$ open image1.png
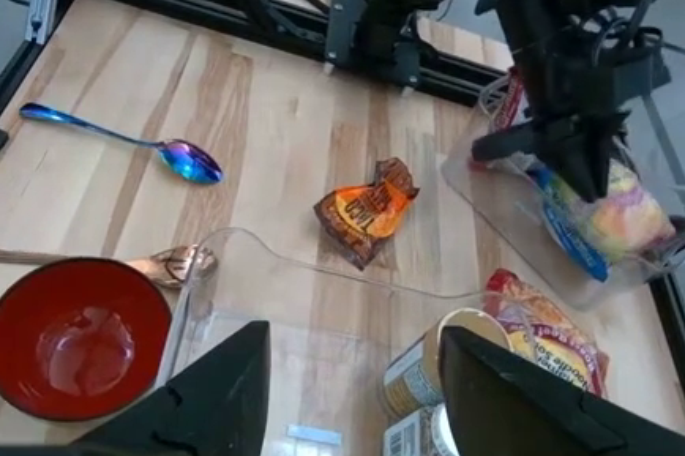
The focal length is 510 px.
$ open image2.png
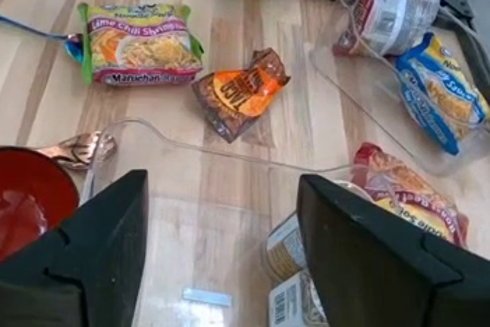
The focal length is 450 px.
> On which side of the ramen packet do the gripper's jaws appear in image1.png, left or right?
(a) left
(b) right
a
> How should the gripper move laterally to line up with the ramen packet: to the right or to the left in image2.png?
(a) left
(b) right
a
